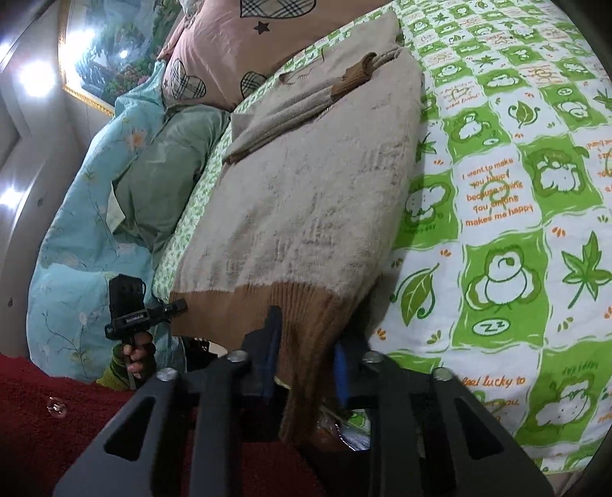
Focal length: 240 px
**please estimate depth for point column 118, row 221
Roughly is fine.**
The z-distance from the camera to point column 118, row 221 is 61 centimeters.

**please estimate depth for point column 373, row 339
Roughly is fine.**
The z-distance from the camera to point column 373, row 339 is 10 centimeters.

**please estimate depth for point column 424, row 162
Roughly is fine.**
The z-distance from the camera to point column 424, row 162 is 12 centimeters.

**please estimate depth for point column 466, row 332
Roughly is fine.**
The z-distance from the camera to point column 466, row 332 is 7 centimeters.

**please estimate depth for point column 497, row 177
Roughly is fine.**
The z-distance from the camera to point column 497, row 177 is 8 centimeters.

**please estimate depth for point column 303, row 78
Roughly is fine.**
The z-distance from the camera to point column 303, row 78 is 40 centimeters.

